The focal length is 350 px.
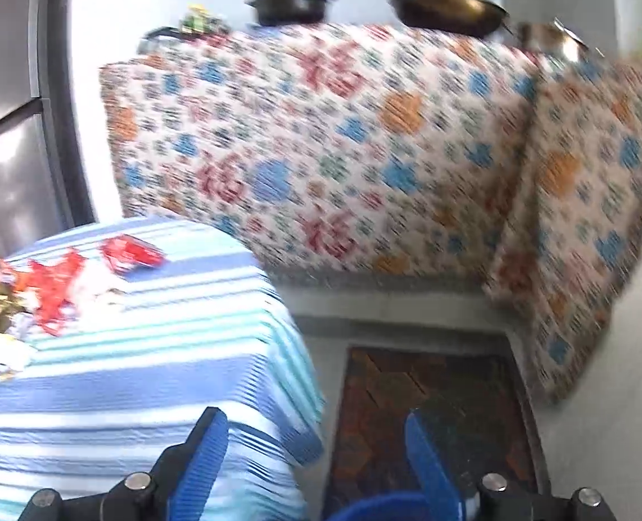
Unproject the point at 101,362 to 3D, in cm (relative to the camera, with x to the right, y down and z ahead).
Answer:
(-21.1, 8.9, 27.1)

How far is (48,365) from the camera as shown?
26.0cm

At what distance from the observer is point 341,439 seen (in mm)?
693

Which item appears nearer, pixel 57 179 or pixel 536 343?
pixel 536 343

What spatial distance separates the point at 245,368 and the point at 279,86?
55.6 cm

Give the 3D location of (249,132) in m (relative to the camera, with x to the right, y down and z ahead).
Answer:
(-0.145, -0.271, 0.674)

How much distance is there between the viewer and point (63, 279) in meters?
0.335

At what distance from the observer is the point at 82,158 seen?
670 millimetres

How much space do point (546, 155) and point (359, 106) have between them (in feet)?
1.200

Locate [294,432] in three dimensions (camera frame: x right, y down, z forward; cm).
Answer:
(-3.6, 23.4, 42.8)

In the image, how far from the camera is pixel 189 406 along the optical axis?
23.7 centimetres

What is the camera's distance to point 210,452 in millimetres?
87

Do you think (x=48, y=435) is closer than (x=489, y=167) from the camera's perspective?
Yes

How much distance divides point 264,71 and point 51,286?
0.530 m

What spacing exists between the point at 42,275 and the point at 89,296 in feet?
0.539

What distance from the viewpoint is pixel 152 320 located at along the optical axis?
329 millimetres

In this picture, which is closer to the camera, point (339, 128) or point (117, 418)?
point (117, 418)

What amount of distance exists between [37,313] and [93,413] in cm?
18.1

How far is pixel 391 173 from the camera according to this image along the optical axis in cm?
68.3

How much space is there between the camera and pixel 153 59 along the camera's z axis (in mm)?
601

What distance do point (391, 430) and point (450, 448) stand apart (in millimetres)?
728

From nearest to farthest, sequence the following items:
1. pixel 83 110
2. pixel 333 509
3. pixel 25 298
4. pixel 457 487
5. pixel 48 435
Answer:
pixel 457 487 → pixel 48 435 → pixel 25 298 → pixel 333 509 → pixel 83 110

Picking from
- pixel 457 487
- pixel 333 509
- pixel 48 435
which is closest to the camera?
pixel 457 487
